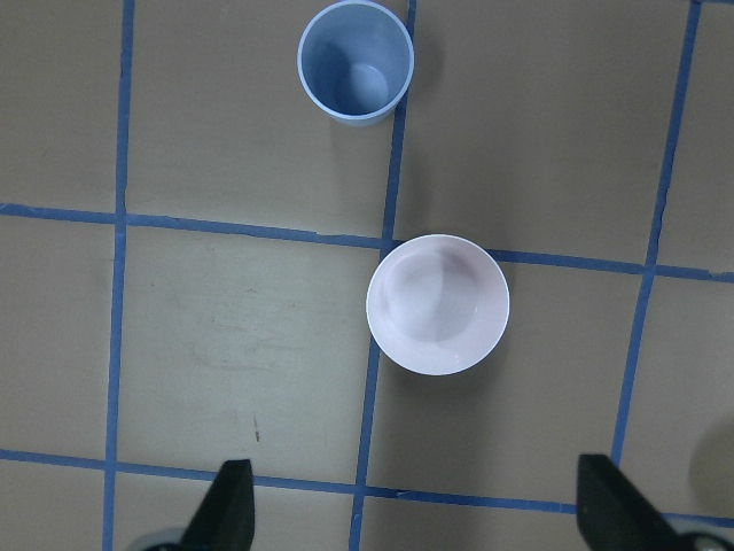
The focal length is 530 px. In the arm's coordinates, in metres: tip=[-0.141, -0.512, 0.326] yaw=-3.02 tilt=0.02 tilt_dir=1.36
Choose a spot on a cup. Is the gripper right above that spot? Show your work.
Cup: pixel (356, 48)
Spot straight below the gripper: (386, 295)
Error right in the image ≈ -0.024 m
Error up in the image ≈ 0.211 m
Image right, in the arm's axes = (cos(yaw), sin(yaw)) = (cos(-3.02), sin(-3.02)) = (-0.993, -0.121)
Image up, in the arm's axes = (-sin(yaw), cos(yaw)) = (0.121, -0.993)
Move = error right · image right + error up · image up = -0.024 · (-0.993, -0.121) + 0.211 · (0.121, -0.993) = (0.049, -0.207) m
Goal = tip + move = (-0.141, -0.512) + (0.049, -0.207) = (-0.092, -0.719) m
Length of the move = √(0.049² + (-0.207)²) = 0.213 m
Lined up (within 0.02 m)? 0.213 ≥ 0.02, so no
